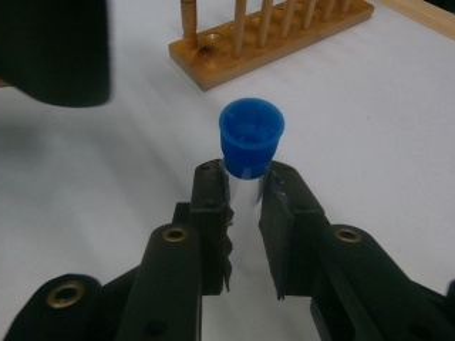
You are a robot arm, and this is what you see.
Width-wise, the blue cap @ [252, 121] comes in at 1.4 centimeters.
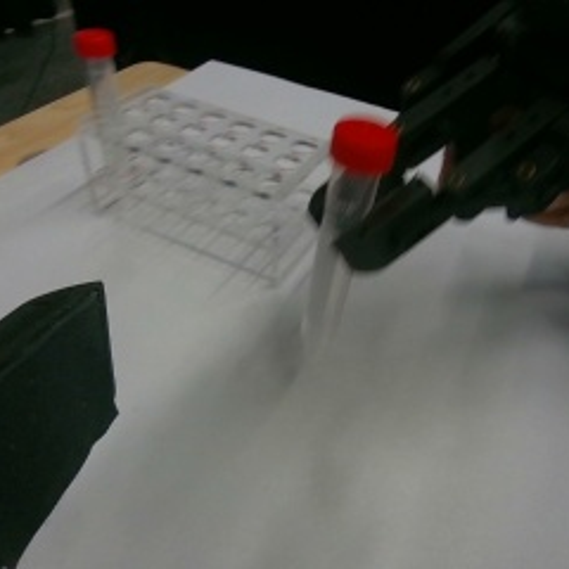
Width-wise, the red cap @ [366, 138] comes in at 2.0 centimeters.
